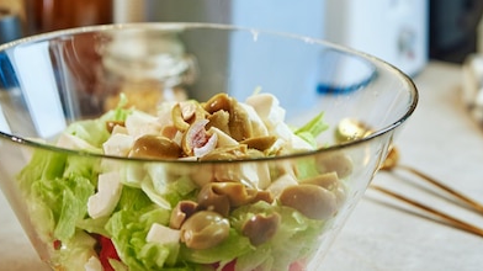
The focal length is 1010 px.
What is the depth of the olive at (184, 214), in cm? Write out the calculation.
Endpoints: (169, 226), (196, 201)
Physical size ≈ 2.4 cm
Apparent size = √((196 - 169)² + (226 - 201)²) = 37 px
Distance = focal length × physical size / apparent size = 1010 × 2.4 / 37 = 65.5 cm
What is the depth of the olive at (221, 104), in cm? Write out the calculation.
Endpoints: (203, 106), (235, 101)
Physical size ≈ 2.6 cm
Apparent size = √((235 - 203)² + (106 - 101)²) = 32 px
Distance = focal length × physical size / apparent size = 1010 × 2.6 / 32 = 82.1 cm
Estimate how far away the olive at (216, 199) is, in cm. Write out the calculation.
Endpoints: (218, 183), (218, 213)
Physical size ≈ 2.0 cm
Apparent size = 213 - 183 = 30 px
Distance = focal length × physical size / apparent size = 1010 × 2.0 / 30 = 67.3 cm
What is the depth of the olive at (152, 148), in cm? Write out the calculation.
Endpoints: (131, 147), (182, 149)
Physical size ≈ 3.8 cm
Apparent size = √((182 - 131)² + (149 - 147)²) = 51 px
Distance = focal length × physical size / apparent size = 1010 × 3.8 / 51 = 75.3 cm
